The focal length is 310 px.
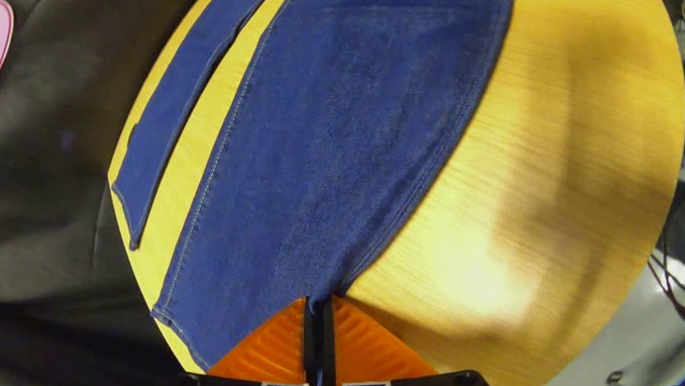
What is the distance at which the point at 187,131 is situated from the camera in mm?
288

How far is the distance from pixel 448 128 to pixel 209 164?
190mm

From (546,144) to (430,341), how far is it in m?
0.10

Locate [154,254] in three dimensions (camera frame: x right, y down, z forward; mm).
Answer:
(-197, 75, 267)

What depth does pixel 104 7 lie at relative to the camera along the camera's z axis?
14.10 inches

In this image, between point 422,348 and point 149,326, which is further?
point 149,326

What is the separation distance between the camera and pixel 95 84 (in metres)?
0.44

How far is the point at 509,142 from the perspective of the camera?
0.354ft

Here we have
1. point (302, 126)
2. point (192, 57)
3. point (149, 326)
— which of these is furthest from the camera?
point (149, 326)

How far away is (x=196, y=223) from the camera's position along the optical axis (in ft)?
0.73

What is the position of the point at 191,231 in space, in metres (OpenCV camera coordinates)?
(-0.124, 0.037, 0.224)

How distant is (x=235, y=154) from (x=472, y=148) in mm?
163

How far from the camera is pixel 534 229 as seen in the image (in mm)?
97

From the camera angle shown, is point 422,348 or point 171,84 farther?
point 171,84

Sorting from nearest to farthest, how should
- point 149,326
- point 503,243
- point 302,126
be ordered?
point 503,243, point 302,126, point 149,326

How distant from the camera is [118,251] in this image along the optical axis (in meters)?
0.63

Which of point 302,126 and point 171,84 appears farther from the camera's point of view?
point 171,84

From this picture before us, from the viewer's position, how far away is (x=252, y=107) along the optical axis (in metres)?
0.21

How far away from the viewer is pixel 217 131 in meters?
0.24

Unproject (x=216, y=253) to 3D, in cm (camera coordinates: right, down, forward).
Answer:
(-8.9, 4.9, 19.7)

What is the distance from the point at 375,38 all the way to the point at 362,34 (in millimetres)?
13

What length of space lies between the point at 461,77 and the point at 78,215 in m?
0.81

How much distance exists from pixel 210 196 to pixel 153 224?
13.1 cm
